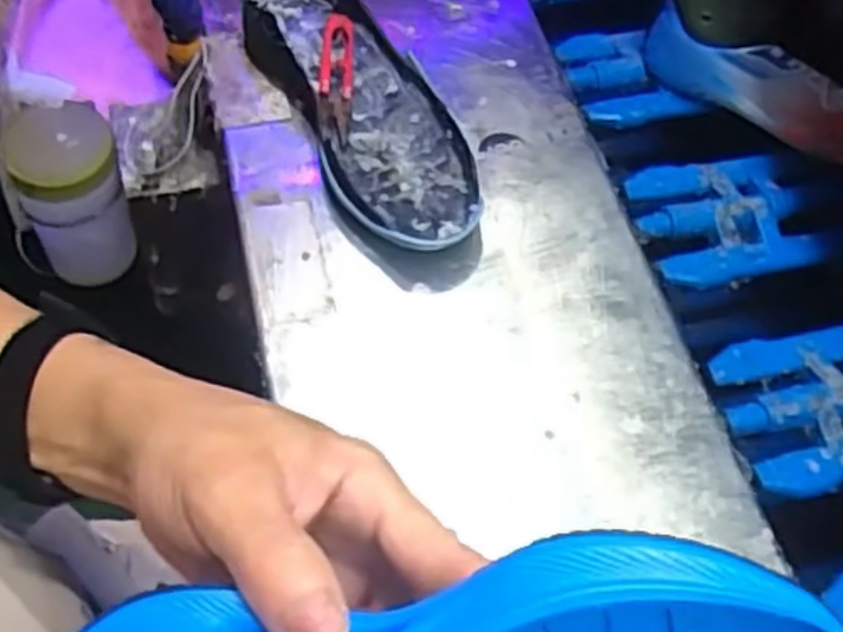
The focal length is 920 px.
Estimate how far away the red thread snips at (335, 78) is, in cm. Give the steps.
Endpoints: (339, 14), (333, 139)
Physical size: about 8.1 cm
Size in pixels = sqrt((339 - 333)^2 + (139 - 14)^2) = 125 px
Depth = focal length * physical size / size in pixels = 920 * 8.1 / 125 = 59.6 cm
